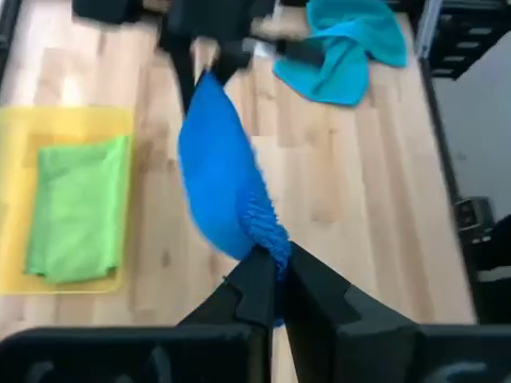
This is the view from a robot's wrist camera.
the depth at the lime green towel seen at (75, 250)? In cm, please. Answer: Roughly 45.9cm.
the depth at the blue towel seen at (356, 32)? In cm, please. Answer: Roughly 59.6cm.
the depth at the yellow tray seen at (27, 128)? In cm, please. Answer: Roughly 52.5cm.
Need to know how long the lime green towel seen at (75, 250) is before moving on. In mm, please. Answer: Estimated 198mm.
